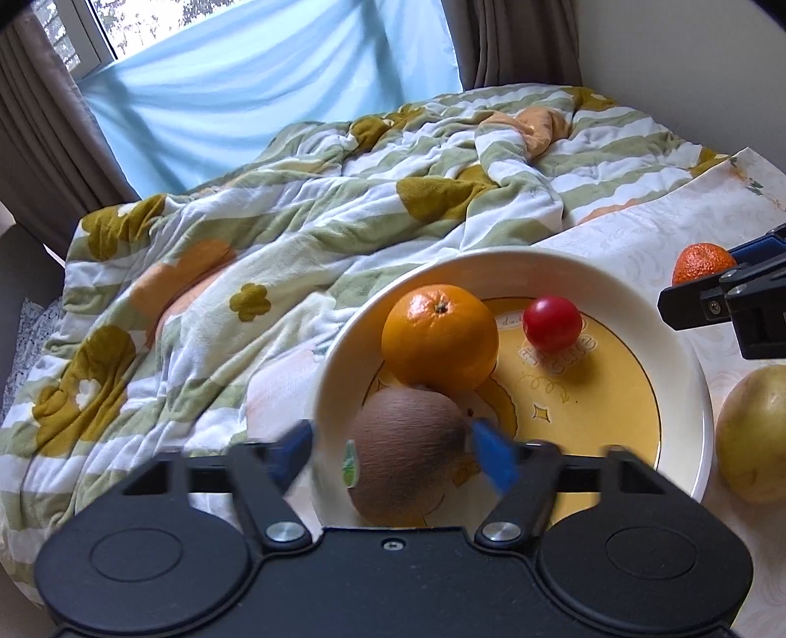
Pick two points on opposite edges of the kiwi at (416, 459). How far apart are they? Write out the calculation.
Physical size ≈ 4.5 cm
Opposite edges: (347, 450), (456, 465)
Apparent size = √((456 - 347)² + (465 - 450)²) = 110 px
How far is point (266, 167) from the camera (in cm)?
78.1
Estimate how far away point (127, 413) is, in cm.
52.0
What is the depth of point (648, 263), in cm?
20.8
